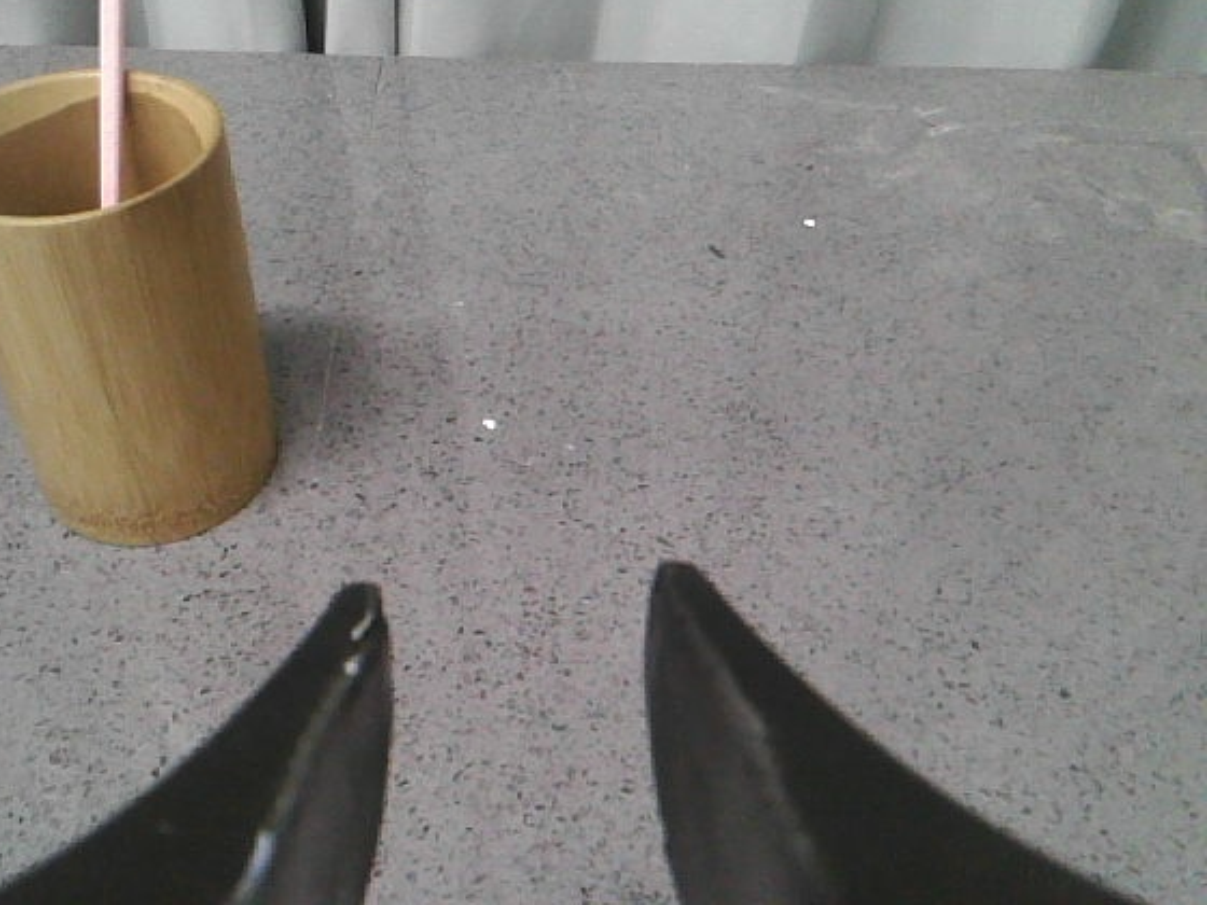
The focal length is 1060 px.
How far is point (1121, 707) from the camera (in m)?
0.317
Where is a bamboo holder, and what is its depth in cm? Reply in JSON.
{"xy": [113, 313], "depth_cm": 28.1}
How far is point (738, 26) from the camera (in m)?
0.629
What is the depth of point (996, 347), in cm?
44.1
